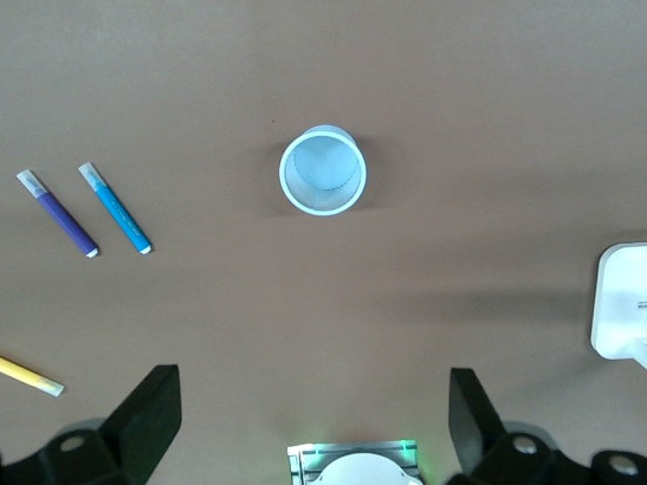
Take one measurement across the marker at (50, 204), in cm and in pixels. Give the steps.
Physical size ≈ 13.5 cm
Endpoints: (22, 172), (96, 255)
Apparent size = √((96 - 22)² + (255 - 172)²) = 111 px
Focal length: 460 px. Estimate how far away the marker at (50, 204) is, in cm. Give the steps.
Depth = focal length × physical size / apparent size = 460 × 13.5 / 111 = 55.9 cm
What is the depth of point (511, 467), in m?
0.097
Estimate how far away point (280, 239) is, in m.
0.598
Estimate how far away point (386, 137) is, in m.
0.560
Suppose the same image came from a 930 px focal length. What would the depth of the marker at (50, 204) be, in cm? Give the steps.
Depth = focal length × physical size / apparent size = 930 × 13.5 / 111 = 113.1 cm
